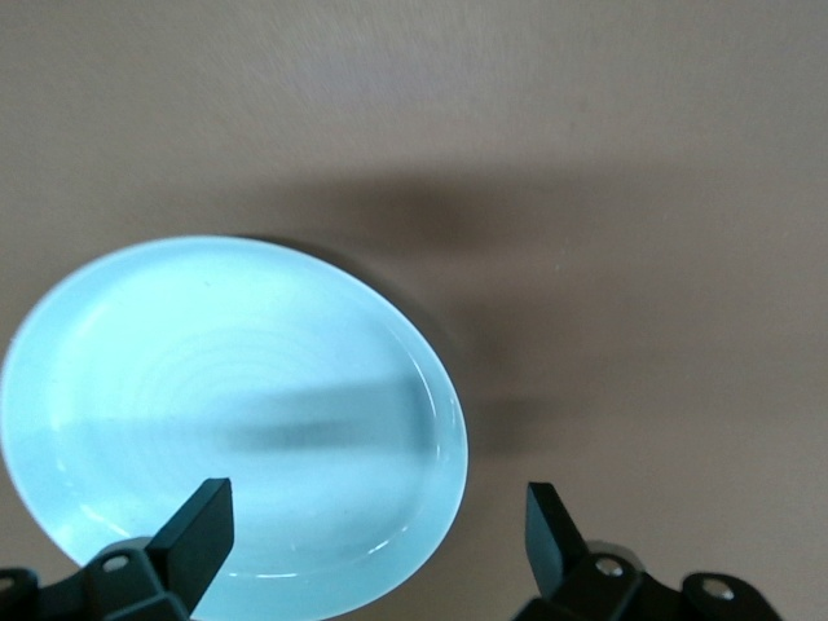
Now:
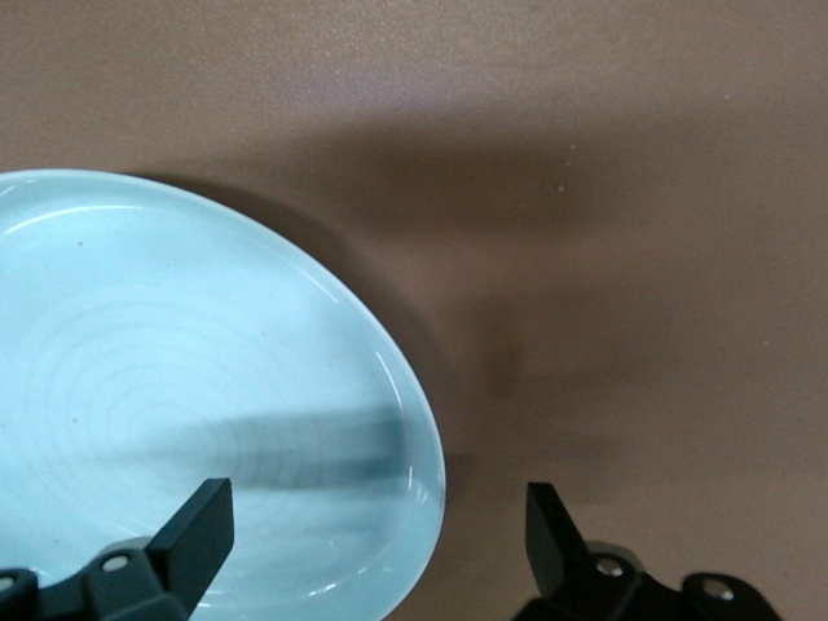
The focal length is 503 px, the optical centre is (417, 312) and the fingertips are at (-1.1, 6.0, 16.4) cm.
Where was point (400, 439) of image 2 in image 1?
[427, 406]
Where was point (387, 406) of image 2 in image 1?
[413, 379]
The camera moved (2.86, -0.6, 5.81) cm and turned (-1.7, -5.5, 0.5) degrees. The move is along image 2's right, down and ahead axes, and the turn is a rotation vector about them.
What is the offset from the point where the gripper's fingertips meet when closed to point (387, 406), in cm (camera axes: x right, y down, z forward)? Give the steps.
Match in image 1: (413, 379)
Lens distortion: small
Without the rotation = (413, 379) rotated by (1.7, 5.5, -0.5) degrees = (462, 364)
Disparity in x = 462 − 387 = 75 px
Pixels from centre = 462 − 417 = 45 px
Depth = (focal length × move right − pixels from centre × move ahead) / disparity = (503 × 2.86 − 45 × 5.81) / 75 = (1438.58 − 261.45) / 75 = 1177.13 / 75 = 15.7 cm
Right of the camera = (x − centre x) × depth / focal length = (387 − 417) × 15.7 / 503 = -0.9 cm
Down from the camera = (y − centre y) × depth / focal length = (406 − 312) × 15.7 / 503 = 2.9 cm
Offset = (right, down, depth) − fingertips = (-0.9, 2.9, 15.7) − (-1.1, 6.0, 16.4) = (0.2, -3.1, -0.7) cm
Between the fingers? no
